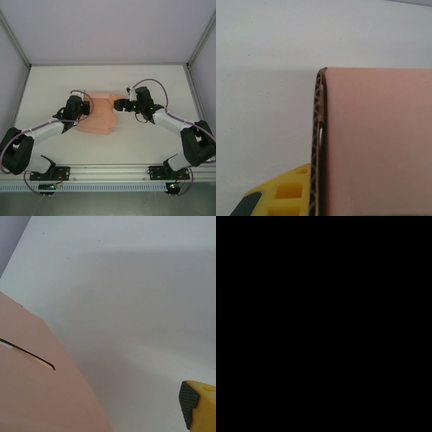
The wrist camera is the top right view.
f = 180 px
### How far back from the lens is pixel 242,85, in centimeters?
Approximately 22.6 centimeters.

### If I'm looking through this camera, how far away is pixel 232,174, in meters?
Estimated at 0.174 meters.

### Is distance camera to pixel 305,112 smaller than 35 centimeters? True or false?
True.

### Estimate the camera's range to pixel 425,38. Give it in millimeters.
Estimated at 429 millimeters.

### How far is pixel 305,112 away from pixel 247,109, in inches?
Straight line: 2.9 inches.

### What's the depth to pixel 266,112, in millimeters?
The depth is 218 millimeters.

